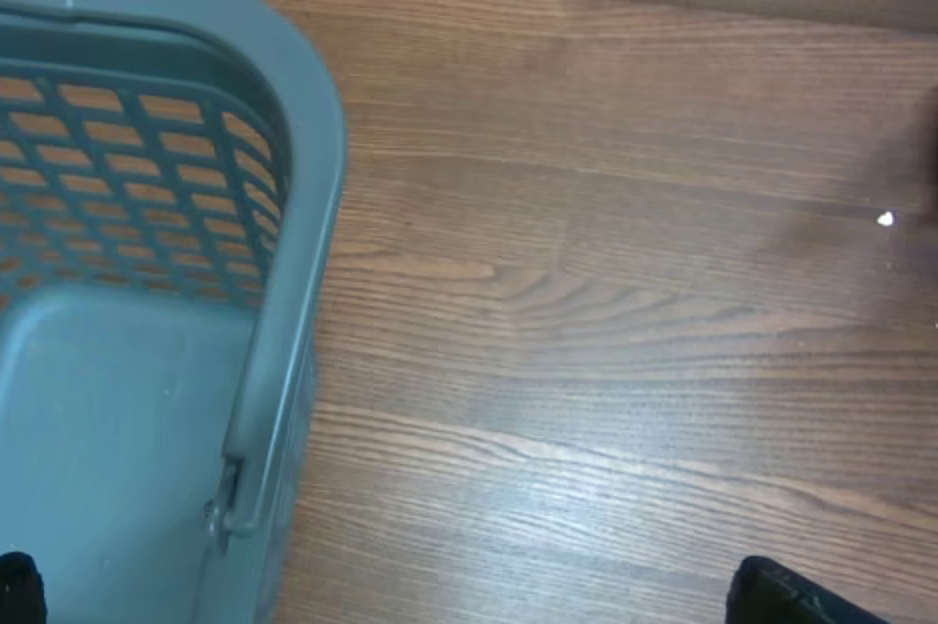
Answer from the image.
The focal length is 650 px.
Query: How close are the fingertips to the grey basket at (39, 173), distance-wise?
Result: roughly 0.308 metres
